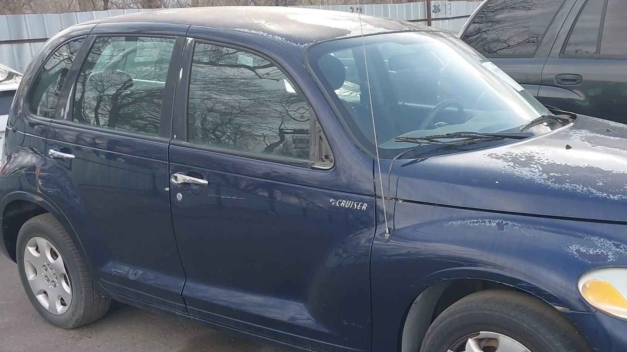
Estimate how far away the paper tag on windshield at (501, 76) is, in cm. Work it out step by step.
Edges: (483, 61), (522, 90)
Actual size ≈ 27.0 cm
Apparent size = √((522 − 483)² + (90 − 61)²) = 49 px
Focal length ≈ 780 px
Depth = focal length × actual size ÷ apparent size = 780 × 27.0 ÷ 49 = 429.8 cm
